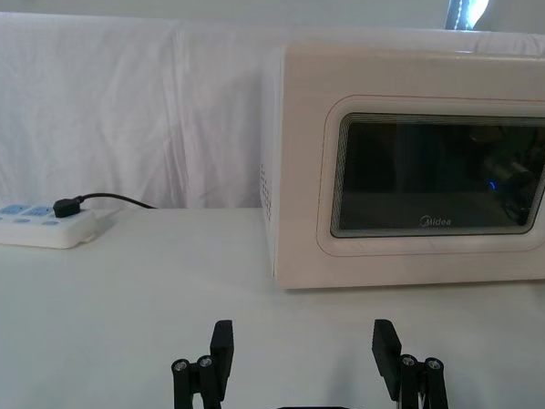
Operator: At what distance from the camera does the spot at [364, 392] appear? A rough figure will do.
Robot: 276 mm
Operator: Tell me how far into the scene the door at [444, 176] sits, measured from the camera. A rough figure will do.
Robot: 361 mm
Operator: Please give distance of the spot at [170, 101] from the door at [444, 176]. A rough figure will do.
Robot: 463 mm
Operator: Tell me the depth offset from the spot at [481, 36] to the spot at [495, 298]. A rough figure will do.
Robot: -242 mm
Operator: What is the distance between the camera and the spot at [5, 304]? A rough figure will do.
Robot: 372 mm
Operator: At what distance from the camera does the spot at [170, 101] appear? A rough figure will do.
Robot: 627 mm
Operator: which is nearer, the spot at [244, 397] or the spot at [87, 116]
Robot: The spot at [244, 397]
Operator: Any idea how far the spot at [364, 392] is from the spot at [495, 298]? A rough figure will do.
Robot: 216 mm
